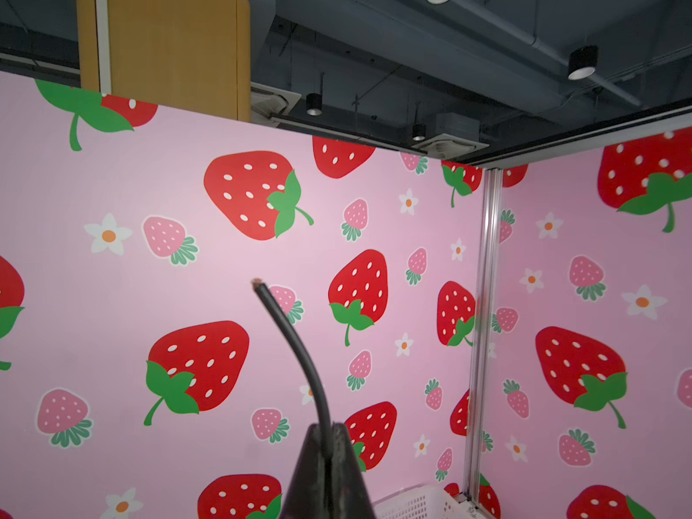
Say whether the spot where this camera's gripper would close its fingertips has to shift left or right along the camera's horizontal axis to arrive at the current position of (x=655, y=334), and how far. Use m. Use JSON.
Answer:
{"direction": "right", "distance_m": 0.602}

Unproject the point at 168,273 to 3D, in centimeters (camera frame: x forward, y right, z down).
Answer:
(50.4, -32.2, 2.5)

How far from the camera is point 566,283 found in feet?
2.38

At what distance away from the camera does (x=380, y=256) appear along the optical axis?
0.73 metres

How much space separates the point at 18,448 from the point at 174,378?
0.23 metres

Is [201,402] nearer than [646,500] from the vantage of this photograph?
Yes

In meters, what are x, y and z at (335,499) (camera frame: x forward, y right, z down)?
(0.062, -0.002, 0.050)

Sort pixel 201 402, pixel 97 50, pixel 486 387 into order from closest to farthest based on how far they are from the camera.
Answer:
pixel 201 402
pixel 486 387
pixel 97 50

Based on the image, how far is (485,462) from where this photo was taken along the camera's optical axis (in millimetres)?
909

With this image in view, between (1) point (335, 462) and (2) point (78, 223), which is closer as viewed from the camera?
(1) point (335, 462)

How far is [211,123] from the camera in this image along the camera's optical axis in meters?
0.53

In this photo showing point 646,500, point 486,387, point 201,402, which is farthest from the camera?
point 486,387

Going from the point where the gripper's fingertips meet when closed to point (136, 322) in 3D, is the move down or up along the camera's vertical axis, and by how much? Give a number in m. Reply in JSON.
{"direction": "down", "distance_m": 0.049}

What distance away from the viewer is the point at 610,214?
2.156 ft

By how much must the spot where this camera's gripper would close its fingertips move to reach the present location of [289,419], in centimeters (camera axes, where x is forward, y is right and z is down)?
(54.3, -12.1, 28.4)

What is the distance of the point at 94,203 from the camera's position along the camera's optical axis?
447 millimetres

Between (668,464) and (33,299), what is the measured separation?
1.15m

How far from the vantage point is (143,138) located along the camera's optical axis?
47.8 cm

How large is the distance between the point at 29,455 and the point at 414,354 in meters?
0.79

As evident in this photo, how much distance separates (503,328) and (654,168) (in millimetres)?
460

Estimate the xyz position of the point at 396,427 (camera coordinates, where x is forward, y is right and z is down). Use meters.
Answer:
(0.790, 0.137, 0.435)

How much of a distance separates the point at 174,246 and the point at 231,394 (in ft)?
0.97

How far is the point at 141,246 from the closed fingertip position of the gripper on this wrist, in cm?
52.8

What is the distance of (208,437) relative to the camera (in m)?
0.55

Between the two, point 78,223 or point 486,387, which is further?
point 486,387

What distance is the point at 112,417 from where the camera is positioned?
0.47 m

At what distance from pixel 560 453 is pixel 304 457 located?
940 millimetres
